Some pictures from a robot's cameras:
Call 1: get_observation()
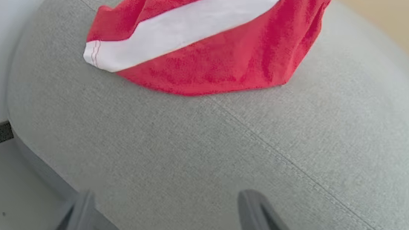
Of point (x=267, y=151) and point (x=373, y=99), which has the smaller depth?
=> Point (x=267, y=151) is the nearer one.
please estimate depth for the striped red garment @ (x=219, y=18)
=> Roughly 38.9cm.
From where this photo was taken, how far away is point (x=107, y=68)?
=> Somewhere near 41.0cm.
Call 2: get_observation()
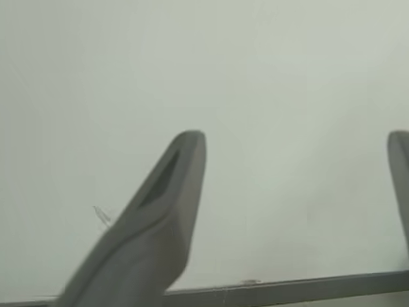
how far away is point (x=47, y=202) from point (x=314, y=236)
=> I get 34.6cm.
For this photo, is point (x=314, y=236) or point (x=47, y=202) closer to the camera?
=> Closer: point (x=47, y=202)
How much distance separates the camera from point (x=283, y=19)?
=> Roughly 45.2cm from the viewpoint.
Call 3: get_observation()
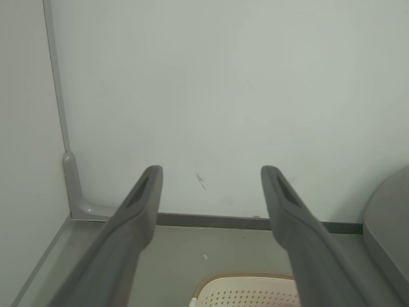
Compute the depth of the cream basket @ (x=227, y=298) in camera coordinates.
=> It's roughly 51.0cm from the lens.
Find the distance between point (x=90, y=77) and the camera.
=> Roughly 57.0cm.
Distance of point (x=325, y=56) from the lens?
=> 54.8cm from the camera.
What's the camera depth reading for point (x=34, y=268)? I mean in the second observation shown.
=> About 61.5cm.
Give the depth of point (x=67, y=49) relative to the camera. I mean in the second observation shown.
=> 45.5cm, roughly.
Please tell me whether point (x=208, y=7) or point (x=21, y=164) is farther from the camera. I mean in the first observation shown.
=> Point (x=21, y=164) is farther.
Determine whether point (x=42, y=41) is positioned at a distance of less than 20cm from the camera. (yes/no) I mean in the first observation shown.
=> no
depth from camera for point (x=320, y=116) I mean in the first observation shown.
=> Approximately 42.8cm.
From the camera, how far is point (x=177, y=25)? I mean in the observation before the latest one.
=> Looks like 44.8cm.
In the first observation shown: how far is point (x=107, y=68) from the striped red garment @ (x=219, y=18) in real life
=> Best guess: 13.3cm.
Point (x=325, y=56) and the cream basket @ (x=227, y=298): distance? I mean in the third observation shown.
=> Around 57.9cm, point to point.
